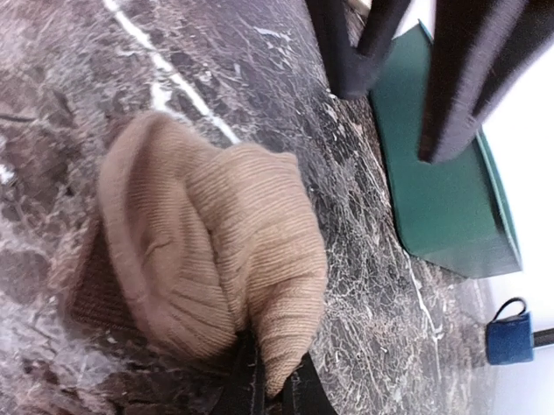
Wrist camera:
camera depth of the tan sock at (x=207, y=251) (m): 0.085
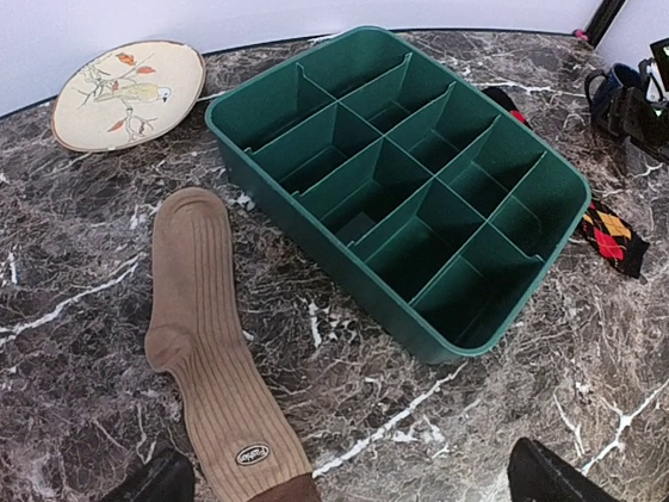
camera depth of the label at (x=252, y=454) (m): 0.286
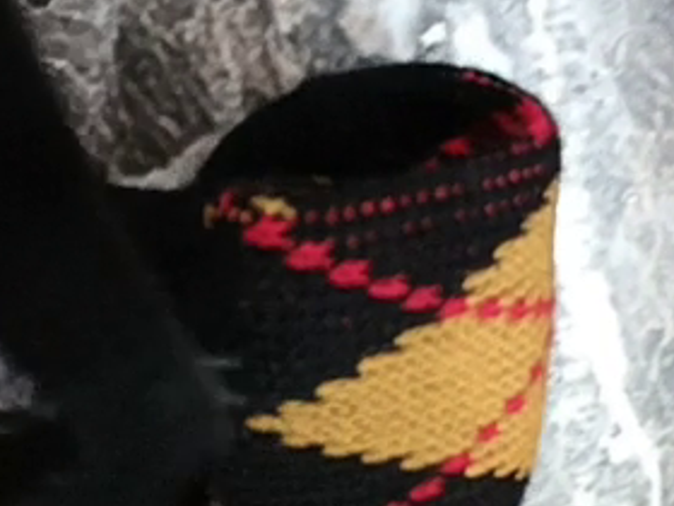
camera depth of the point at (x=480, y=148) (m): 0.078
